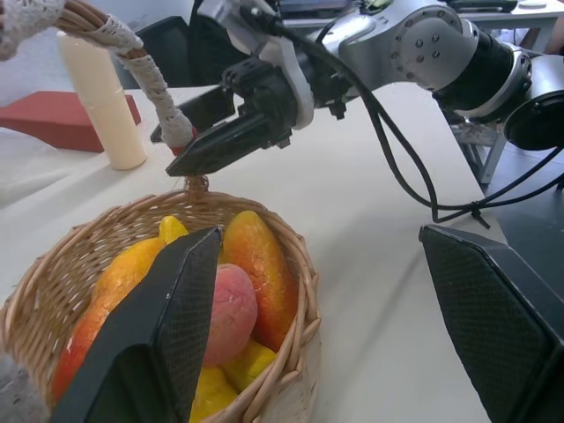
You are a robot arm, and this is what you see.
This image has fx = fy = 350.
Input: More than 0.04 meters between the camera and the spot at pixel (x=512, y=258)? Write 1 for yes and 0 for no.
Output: 1
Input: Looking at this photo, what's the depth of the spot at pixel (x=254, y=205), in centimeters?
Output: 28.2
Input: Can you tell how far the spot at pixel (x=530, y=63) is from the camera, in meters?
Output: 0.279
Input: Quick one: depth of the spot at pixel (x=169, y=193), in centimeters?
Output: 29.6
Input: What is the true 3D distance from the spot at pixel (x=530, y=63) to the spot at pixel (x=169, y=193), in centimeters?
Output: 31.7
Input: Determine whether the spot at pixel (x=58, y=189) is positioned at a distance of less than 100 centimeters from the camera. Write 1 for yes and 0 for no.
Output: 1
